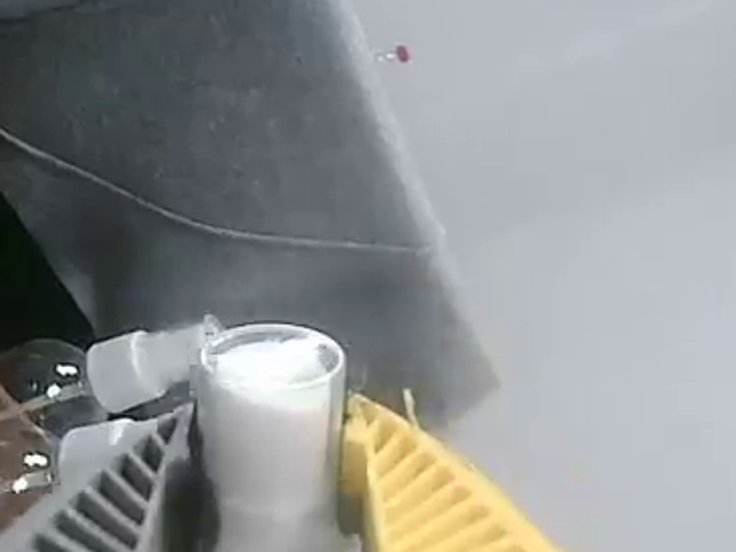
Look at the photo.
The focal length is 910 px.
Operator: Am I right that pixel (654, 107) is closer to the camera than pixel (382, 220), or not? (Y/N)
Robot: N
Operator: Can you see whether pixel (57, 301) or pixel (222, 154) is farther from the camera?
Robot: pixel (57, 301)
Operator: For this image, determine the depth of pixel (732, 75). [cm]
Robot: approx. 148.1 cm
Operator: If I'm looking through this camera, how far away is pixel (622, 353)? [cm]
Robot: approx. 121.6 cm
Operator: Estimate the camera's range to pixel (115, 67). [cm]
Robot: approx. 42.0 cm
